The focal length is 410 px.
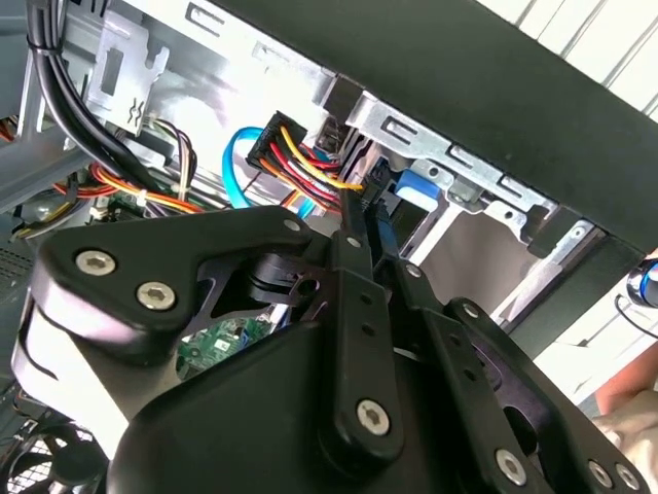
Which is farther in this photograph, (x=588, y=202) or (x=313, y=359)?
(x=588, y=202)

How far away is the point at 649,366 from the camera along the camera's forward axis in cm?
49.2

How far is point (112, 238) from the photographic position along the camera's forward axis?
77 millimetres

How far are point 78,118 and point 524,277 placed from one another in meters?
0.209

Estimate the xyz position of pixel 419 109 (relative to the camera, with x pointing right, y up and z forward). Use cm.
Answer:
(2.9, 4.2, 12.6)

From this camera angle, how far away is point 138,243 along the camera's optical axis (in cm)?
7.9

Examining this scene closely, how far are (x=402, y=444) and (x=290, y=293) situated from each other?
0.180ft

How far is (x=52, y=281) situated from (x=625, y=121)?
0.156 metres

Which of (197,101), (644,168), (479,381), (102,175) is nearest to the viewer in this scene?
(479,381)

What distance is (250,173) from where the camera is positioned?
32.3 centimetres

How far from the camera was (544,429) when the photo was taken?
92 mm

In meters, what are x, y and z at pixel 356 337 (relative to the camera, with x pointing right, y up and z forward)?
(0.006, -0.018, 0.080)

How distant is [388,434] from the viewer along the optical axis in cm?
6.3

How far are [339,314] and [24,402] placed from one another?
39.0 cm

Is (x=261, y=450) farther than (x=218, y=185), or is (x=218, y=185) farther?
(x=218, y=185)

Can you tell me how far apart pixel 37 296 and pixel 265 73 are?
91 millimetres

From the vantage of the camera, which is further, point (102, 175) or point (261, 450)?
point (102, 175)

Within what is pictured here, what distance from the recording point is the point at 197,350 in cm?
39.5

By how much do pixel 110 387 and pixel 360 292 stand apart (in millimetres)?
53

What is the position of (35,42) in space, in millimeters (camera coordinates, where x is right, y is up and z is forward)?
(-112, 77, 154)

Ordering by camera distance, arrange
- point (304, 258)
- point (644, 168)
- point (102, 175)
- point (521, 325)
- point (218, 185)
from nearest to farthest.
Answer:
1. point (304, 258)
2. point (644, 168)
3. point (521, 325)
4. point (102, 175)
5. point (218, 185)

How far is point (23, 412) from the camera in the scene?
1.119 feet

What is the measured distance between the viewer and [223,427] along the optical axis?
60 millimetres
